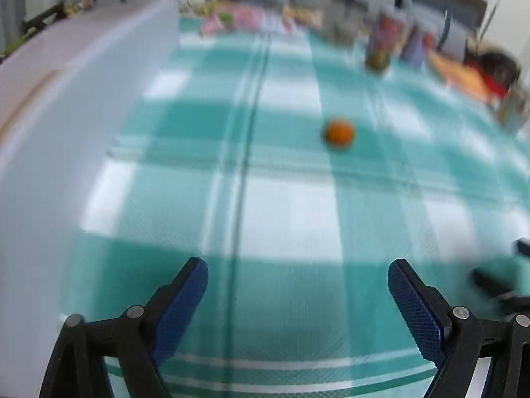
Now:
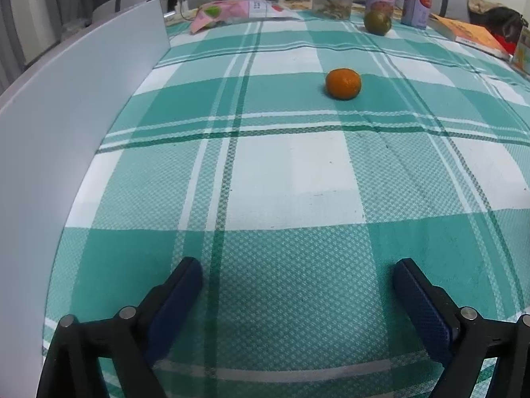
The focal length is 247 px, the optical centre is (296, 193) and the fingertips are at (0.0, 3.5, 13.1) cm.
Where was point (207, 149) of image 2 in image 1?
[220, 178]
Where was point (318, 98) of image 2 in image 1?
[316, 143]
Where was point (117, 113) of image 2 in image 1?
[128, 116]
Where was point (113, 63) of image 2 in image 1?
[129, 65]
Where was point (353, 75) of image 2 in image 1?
[348, 125]
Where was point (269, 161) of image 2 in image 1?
[273, 198]
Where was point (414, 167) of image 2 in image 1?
[384, 218]
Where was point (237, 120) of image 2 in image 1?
[247, 152]
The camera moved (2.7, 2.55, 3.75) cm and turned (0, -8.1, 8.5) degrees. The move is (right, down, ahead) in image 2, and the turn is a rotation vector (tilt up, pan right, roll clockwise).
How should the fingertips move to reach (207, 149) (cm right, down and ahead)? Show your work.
Match in image 1: (220, 178)
Lens distortion: small
Corrected for the turn = (220, 178) rotated by (0, 8.1, -8.5) degrees = (255, 187)
Shift in x = 255 − 207 = 48 px
Pixels from centre = 255 − 296 = -41 px
Depth = (focal length × move right − pixels from centre × move ahead) / shift = (247 × 2.7 − (-41) × 3.75) / 48 = (666.9 − (-153.75)) / 48 = 820.65 / 48 = 17.1 cm
Right of the camera ≈ -6.6 cm
Down from the camera ≈ -3.2 cm
From the fingertips = (right, down, depth) − fingertips = (-6.6, -3.2, 17.1) − (0.0, 3.5, 13.1) = (-6.6, -6.7, 4.0) cm
Between the fingers? no
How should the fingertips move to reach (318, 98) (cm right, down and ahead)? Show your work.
Match in image 1: (316, 143)
Lens distortion: too large to triangulate
Estimated depth ≈ 20.1 cm
Right of the camera ≈ 1.8 cm
Down from the camera ≈ -8.2 cm
From the fingertips = (right, down, depth) − fingertips = (1.8, -8.2, 20.1) − (0.0, 3.5, 13.1) = (1.8, -11.7, 7.0) cm
Between the fingers? no
